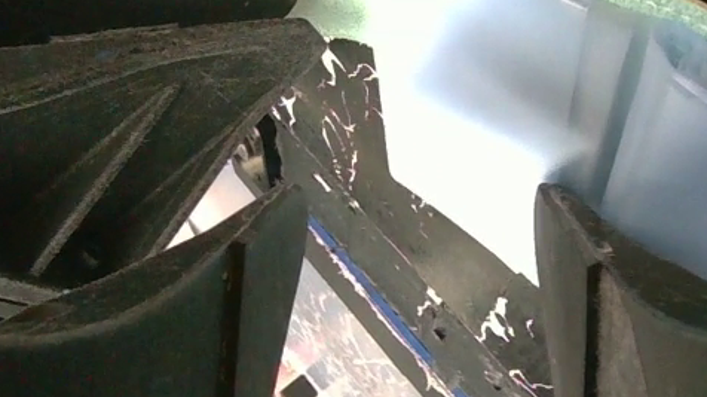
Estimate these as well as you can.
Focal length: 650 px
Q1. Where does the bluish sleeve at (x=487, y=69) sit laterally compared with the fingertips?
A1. 1.6 cm to the right

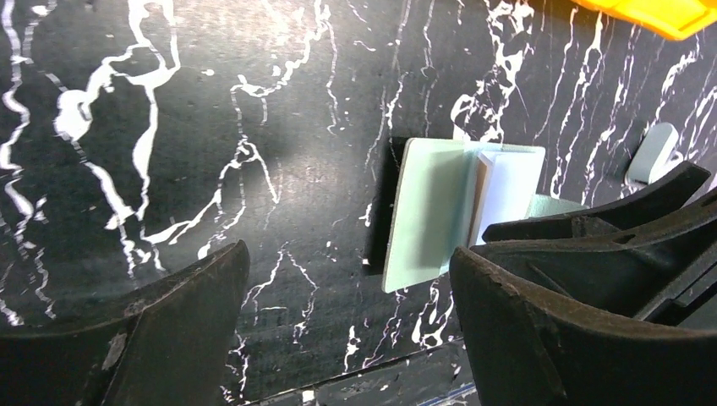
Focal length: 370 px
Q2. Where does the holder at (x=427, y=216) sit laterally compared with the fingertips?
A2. 5.3 cm to the right

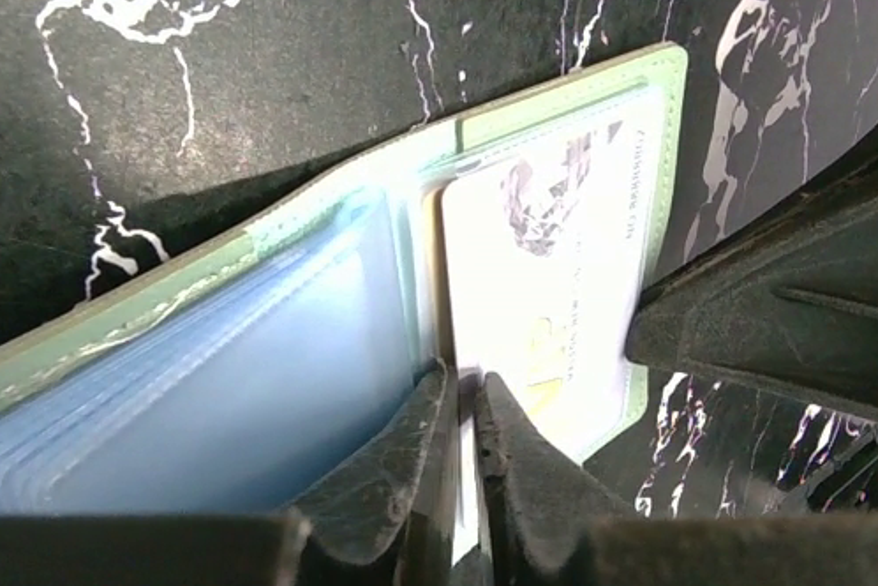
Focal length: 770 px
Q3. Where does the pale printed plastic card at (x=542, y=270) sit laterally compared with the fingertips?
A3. 1.6 cm to the right

